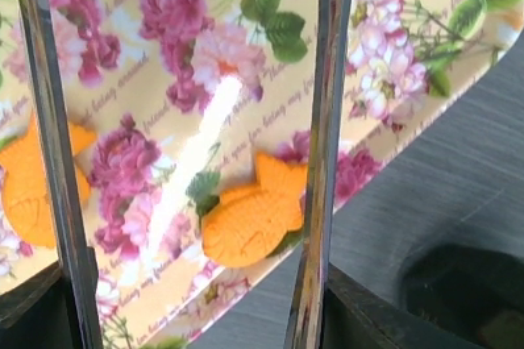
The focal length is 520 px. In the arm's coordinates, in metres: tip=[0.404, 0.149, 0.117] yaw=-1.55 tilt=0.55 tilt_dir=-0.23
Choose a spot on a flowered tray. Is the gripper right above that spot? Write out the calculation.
Flowered tray: pixel (178, 5)
Where the gripper would land: (169, 175)
Error right in the image ≈ 0.004 m
Error up in the image ≈ 0.072 m
Image right, in the arm's axes = (cos(yaw), sin(yaw)) = (cos(-1.55), sin(-1.55)) = (0.021, -1.000)
Image up, in the arm's axes = (-sin(yaw), cos(yaw)) = (1.000, 0.021)
Move = error right × image right + error up × image up = 0.004 × (0.021, -1.000) + 0.072 × (1.000, 0.021) = (0.072, -0.002) m
Goal = tip + move = (0.404, 0.149) + (0.072, -0.002) = (0.476, 0.147) m
Distance to move = √(0.072² + (-0.002)²) = 0.072 m
Lined up (within 0.02 m)? 0.072 ≥ 0.02, so no
